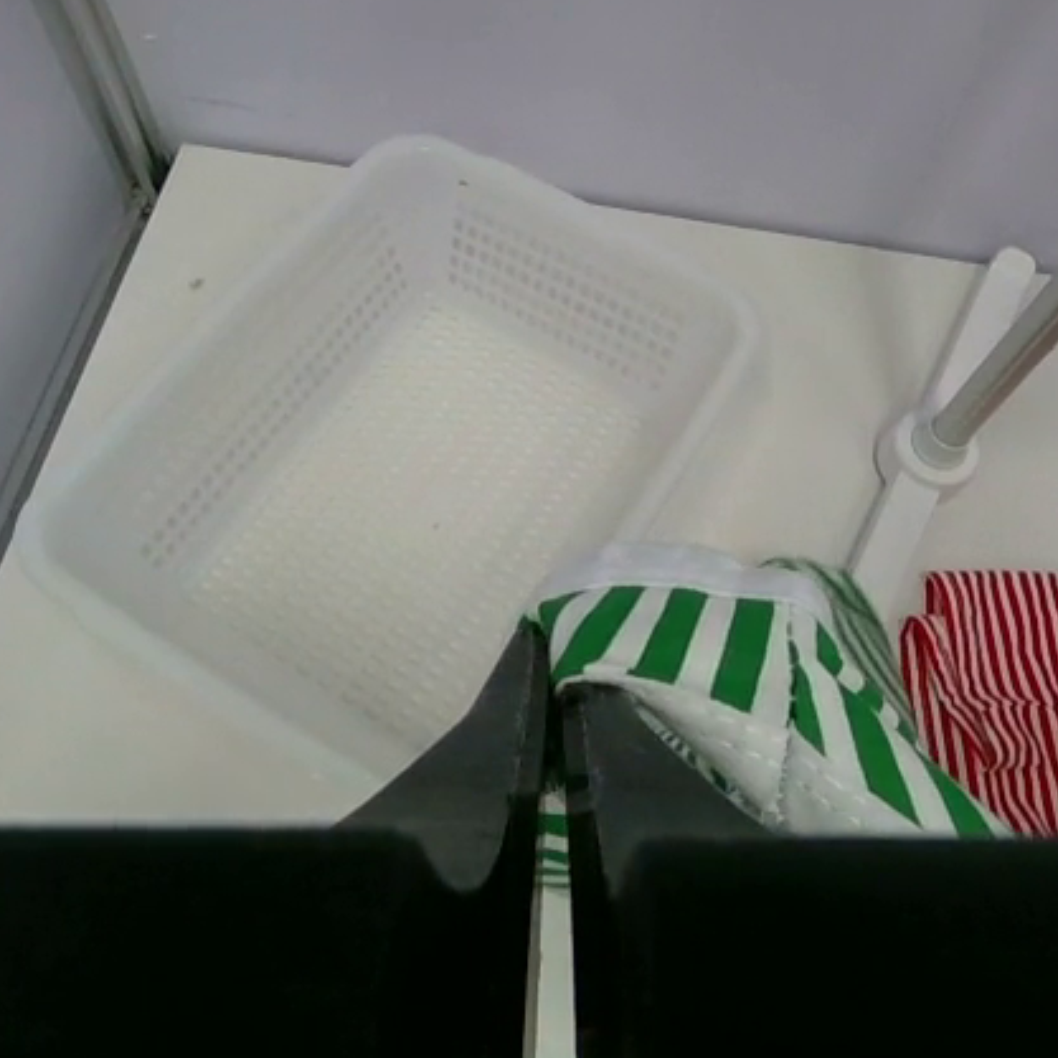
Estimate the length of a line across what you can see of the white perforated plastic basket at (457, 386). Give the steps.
Real size ≈ 34.3 cm
Opposite edges: (178, 678), (612, 230)
Size in pixels = sqrt((612 - 178)^2 + (678 - 230)^2) = 624 px
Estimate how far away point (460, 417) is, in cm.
63.2
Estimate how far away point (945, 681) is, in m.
0.572
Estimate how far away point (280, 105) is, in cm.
68.1
